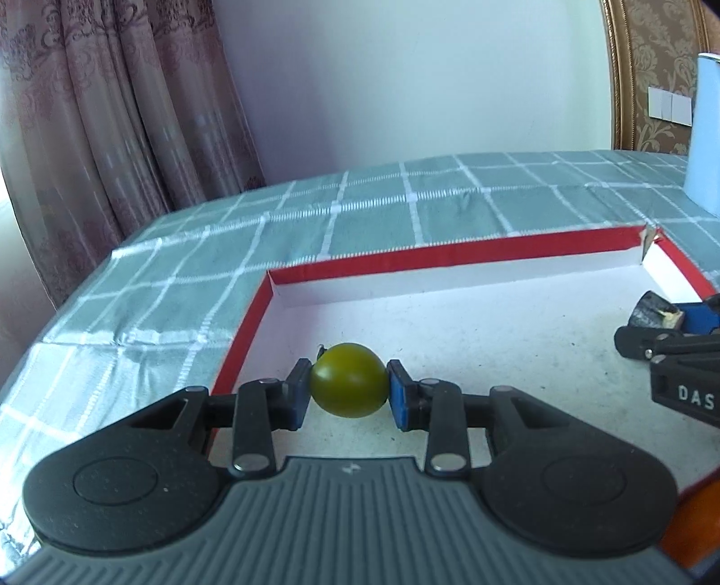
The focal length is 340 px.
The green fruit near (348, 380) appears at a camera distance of 5.1 inches.
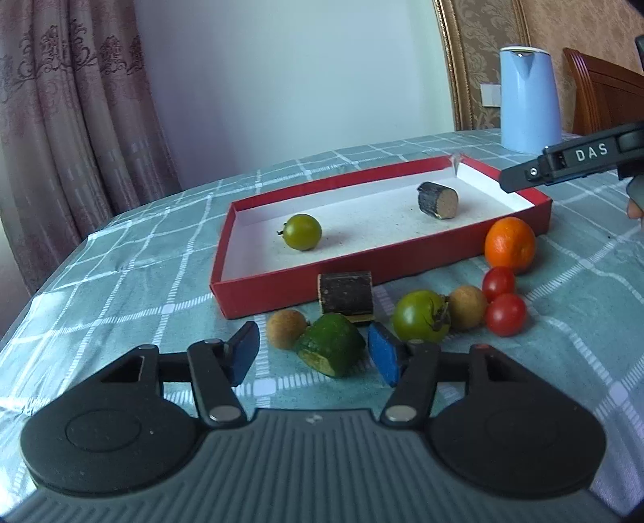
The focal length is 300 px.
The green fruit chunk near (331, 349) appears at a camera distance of 5.5 inches.
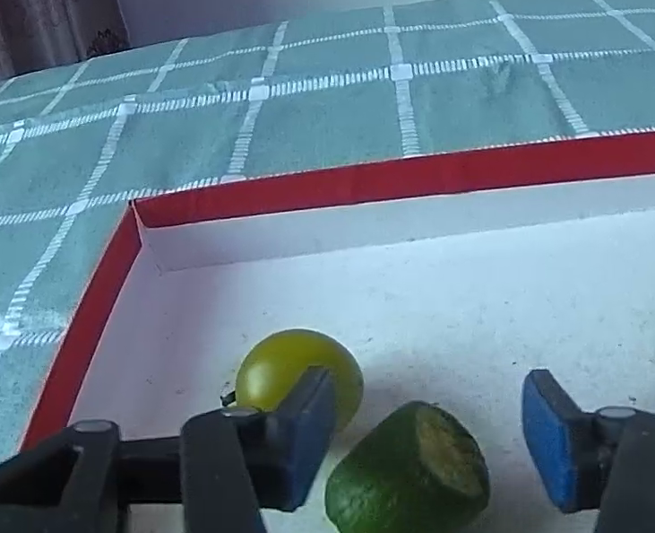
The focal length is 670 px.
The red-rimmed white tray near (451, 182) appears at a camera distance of 10.1 inches.
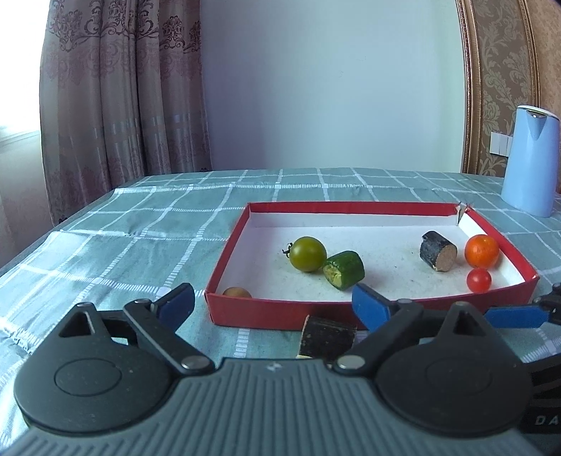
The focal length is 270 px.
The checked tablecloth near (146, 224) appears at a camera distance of 14.9 inches.
